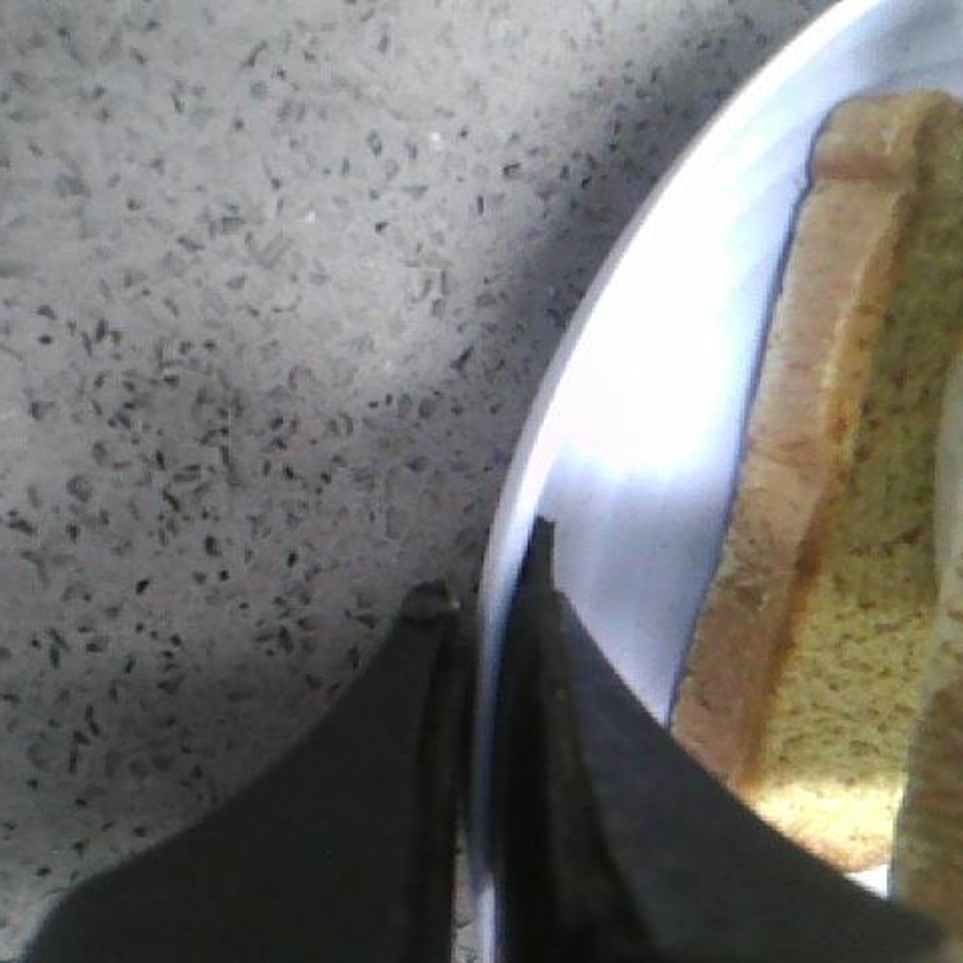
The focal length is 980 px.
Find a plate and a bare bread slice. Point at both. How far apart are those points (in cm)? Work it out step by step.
Plate: pixel (626, 452), depth ~ 14.6 cm
Bare bread slice: pixel (801, 687), depth ~ 14.3 cm
Offset across the image ~ 4.2 cm
Depth offset = 14.6 - 14.3 = 0.3 cm
Straight-line distance = sqrt(offset across the image**2 + depth offset**2) = sqrt(4.2**2 + 0.3**2) = 4.2 cm
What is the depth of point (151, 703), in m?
0.13
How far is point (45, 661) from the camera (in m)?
0.12
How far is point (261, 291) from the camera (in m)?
0.13
